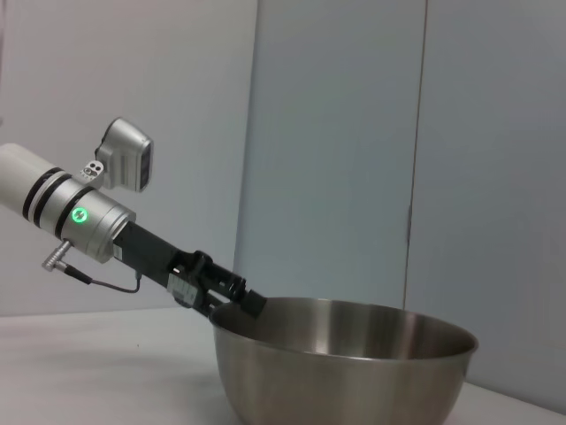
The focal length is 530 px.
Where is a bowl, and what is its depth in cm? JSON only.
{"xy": [317, 362], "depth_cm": 34.8}
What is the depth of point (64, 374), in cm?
53.6
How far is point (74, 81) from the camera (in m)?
0.775
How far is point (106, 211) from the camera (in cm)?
49.9
